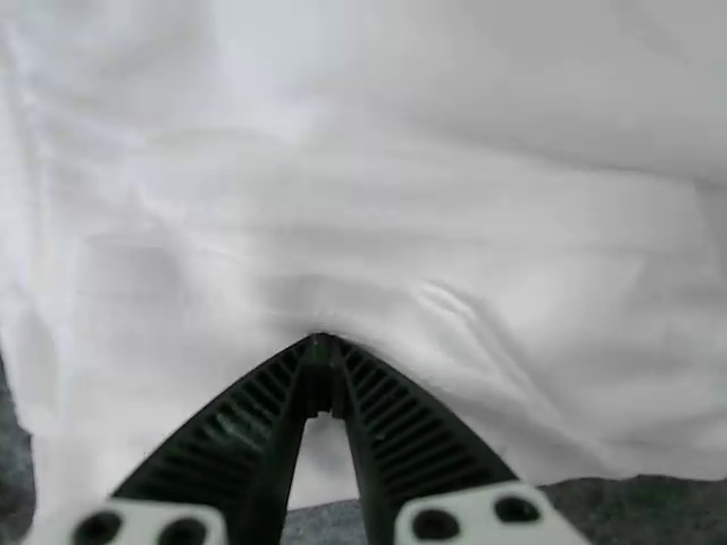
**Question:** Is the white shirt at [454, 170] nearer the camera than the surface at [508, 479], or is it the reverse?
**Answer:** the surface at [508, 479]

